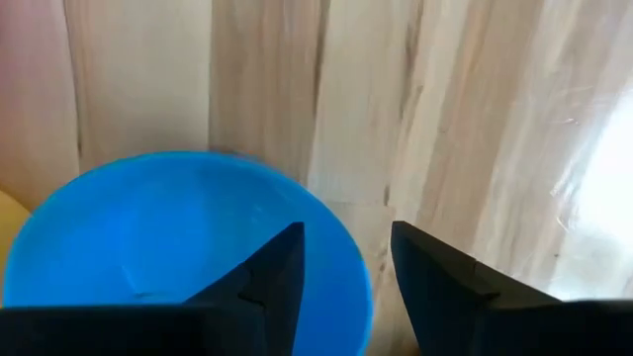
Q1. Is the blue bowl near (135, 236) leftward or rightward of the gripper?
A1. Left.

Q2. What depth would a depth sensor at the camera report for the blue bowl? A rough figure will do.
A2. 5 in.

